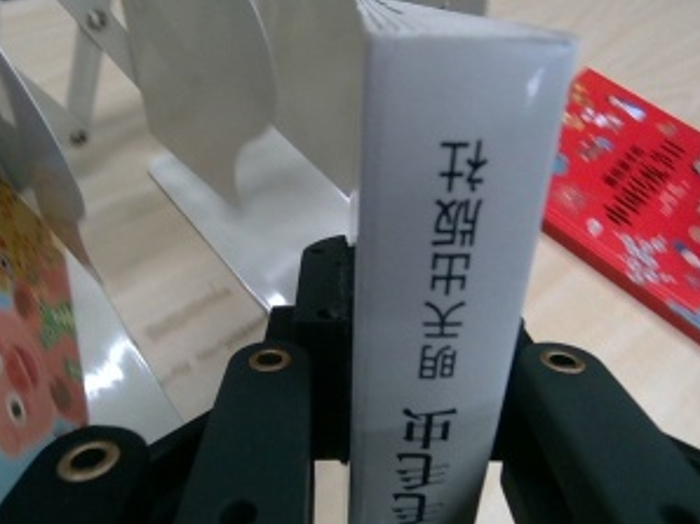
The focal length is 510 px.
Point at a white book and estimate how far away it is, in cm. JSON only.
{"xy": [466, 74], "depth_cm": 4.6}
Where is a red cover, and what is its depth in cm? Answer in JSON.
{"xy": [677, 229], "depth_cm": 31.3}
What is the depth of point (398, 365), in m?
0.061
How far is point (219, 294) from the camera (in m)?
0.258
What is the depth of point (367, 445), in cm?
6.6
